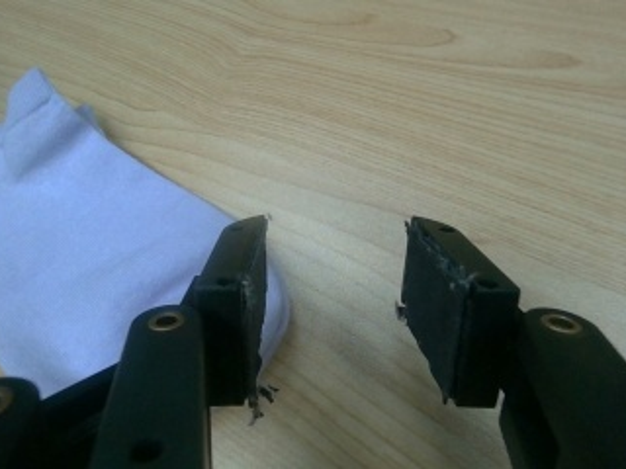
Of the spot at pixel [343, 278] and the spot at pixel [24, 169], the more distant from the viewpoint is the spot at pixel [24, 169].
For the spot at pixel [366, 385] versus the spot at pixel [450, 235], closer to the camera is the spot at pixel [450, 235].
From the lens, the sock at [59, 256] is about 6 in away.
